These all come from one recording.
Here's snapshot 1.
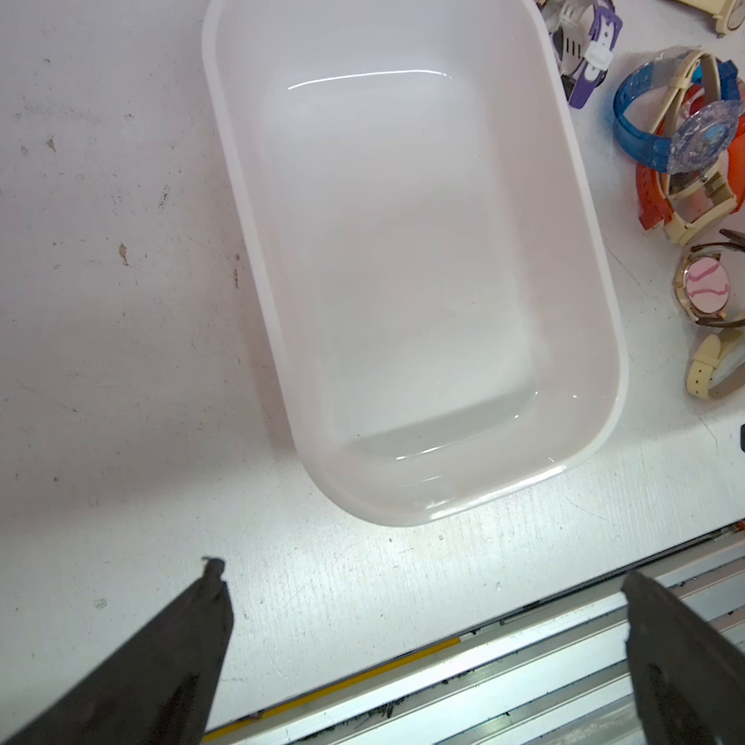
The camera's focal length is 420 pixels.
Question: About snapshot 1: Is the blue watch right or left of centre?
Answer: Right.

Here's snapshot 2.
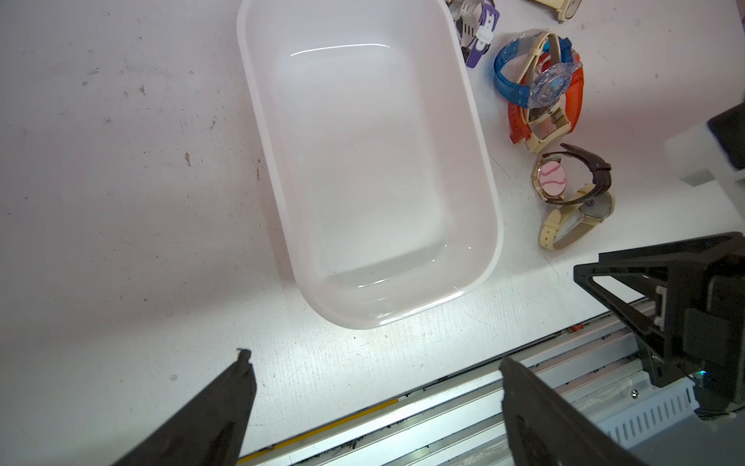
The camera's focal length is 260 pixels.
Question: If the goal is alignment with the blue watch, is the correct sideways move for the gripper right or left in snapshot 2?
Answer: Right.

